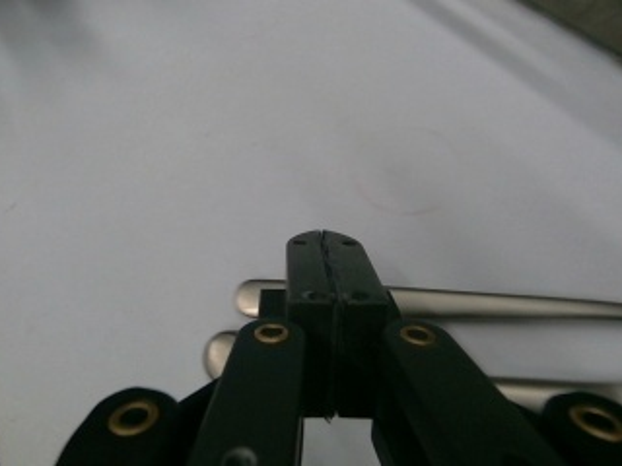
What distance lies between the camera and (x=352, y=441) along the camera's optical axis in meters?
0.120

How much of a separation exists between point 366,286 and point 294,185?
0.087m

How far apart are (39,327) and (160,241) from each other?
0.053 m

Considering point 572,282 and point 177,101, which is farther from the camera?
point 177,101

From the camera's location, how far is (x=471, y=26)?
0.186 meters

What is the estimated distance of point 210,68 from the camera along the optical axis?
192 mm

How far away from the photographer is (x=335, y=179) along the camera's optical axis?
160 millimetres

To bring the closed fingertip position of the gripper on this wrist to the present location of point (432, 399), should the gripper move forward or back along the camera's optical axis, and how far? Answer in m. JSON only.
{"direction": "back", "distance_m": 0.056}

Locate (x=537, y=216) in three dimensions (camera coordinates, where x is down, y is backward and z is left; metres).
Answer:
(-0.006, -0.146, -0.075)

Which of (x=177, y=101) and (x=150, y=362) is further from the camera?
(x=177, y=101)

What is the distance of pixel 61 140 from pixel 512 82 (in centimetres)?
19.3

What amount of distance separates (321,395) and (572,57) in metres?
0.171

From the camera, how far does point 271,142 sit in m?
0.170

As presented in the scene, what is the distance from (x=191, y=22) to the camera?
0.683 feet

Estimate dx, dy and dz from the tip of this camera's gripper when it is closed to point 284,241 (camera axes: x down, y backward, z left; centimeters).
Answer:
(-0.3, -3.8, 0.9)

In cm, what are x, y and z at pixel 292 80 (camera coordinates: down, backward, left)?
(-6.6, -18.4, 0.8)

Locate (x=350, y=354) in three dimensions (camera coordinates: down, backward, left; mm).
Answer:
(21, -75, -7)

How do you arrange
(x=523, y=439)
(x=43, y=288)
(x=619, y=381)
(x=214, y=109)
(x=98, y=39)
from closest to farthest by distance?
(x=523, y=439)
(x=619, y=381)
(x=43, y=288)
(x=214, y=109)
(x=98, y=39)

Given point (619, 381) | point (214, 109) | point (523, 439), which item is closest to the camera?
point (523, 439)

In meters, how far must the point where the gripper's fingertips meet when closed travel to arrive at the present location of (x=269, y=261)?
0.038

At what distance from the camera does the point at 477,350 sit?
12.9 centimetres

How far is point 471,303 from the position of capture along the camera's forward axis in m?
0.133

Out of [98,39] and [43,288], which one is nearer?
[43,288]

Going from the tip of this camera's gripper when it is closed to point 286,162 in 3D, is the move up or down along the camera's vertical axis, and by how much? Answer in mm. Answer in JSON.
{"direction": "up", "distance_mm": 34}

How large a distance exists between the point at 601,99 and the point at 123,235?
0.186 meters

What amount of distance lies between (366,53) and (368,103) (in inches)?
1.12

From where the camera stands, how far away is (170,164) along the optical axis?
0.561ft
